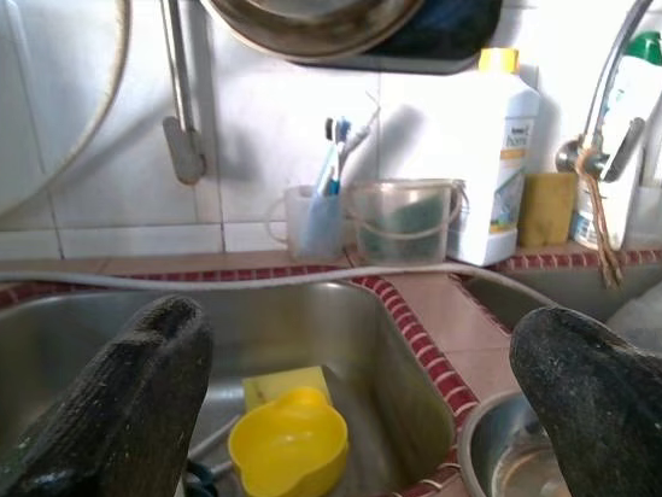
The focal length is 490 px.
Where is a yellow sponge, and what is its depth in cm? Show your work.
Pixel: (261, 389)
Opposite edges: (243, 392), (326, 384)
Apparent size = √((326 − 243)² + (392 − 384)²) = 83 px
True size ≈ 9.3 cm
Distance from the camera = focal length × true size / apparent size = 490 × 9.3 / 83 = 54.9 cm
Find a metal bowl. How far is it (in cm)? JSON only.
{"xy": [300, 35], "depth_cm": 47.0}
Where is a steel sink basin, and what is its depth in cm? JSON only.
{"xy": [11, 362], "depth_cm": 47.0}
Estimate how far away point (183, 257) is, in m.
0.579
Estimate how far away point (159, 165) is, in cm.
54.8
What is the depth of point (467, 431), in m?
0.247
